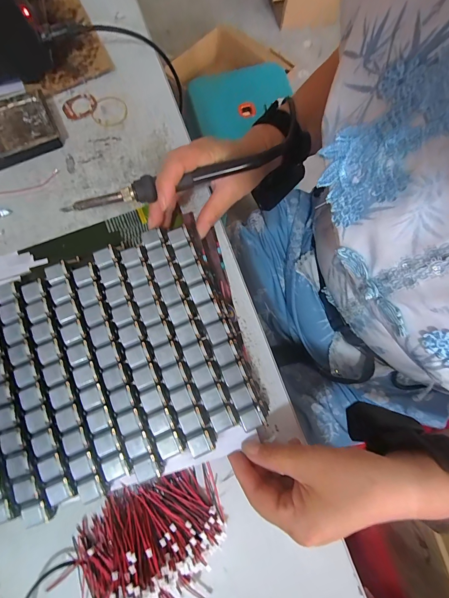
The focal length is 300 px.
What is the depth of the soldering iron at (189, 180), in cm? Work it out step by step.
Edges: (83, 210), (284, 144)
Physical size across the line of sight ≈ 19.2 cm
Size in the image = sqrt((284 - 83)^2 + (210 - 144)^2) = 212 px
Depth = focal length * physical size / size in the image = 300 * 19.2 / 212 = 27.2 cm
